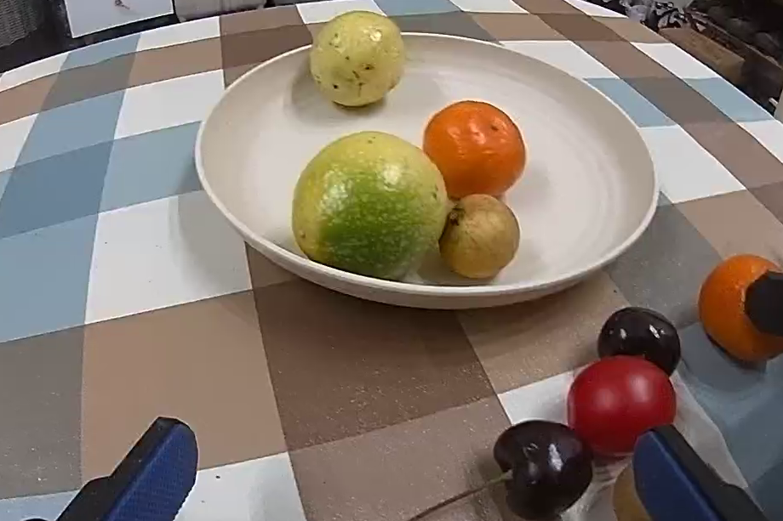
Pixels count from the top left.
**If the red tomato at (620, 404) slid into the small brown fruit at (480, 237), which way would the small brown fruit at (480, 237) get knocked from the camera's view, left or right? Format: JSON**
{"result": "left"}

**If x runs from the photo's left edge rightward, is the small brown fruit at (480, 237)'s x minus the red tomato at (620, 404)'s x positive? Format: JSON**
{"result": "no"}

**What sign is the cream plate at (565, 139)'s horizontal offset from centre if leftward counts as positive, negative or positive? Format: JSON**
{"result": "negative"}

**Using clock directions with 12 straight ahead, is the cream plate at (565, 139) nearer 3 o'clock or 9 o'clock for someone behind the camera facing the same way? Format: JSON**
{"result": "3 o'clock"}

